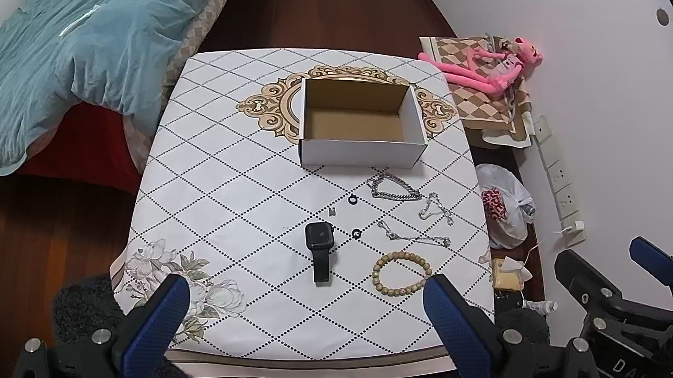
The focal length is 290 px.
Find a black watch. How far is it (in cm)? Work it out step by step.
Location: (320, 249)
Edge pixels: (318, 221), (324, 283)
Apparent size = sqrt((324 - 318)**2 + (283 - 221)**2) = 62 px
True size ~ 7.9 cm
Depth = focal length * true size / apparent size = 290 * 7.9 / 62 = 37.0 cm
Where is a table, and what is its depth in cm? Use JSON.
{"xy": [228, 174], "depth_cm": 43.1}
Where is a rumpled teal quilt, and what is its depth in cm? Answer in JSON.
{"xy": [83, 44], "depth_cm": 35.3}
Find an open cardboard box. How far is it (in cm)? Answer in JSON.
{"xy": [360, 123], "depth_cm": 47.1}
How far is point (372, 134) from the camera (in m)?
0.462
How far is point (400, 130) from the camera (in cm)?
46.5
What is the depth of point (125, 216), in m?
0.848
